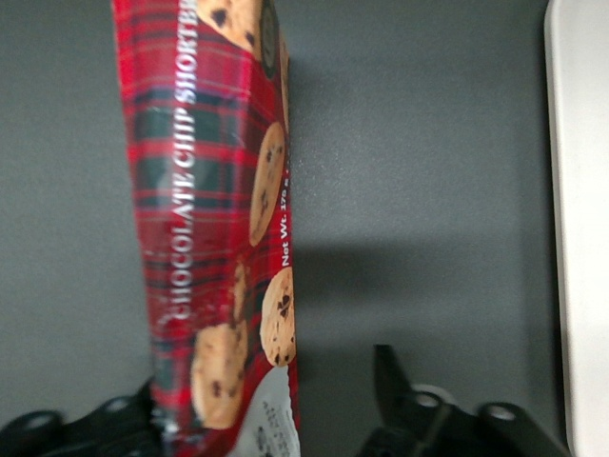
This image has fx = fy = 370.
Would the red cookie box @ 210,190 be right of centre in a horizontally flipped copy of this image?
yes
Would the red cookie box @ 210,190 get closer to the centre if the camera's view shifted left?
yes
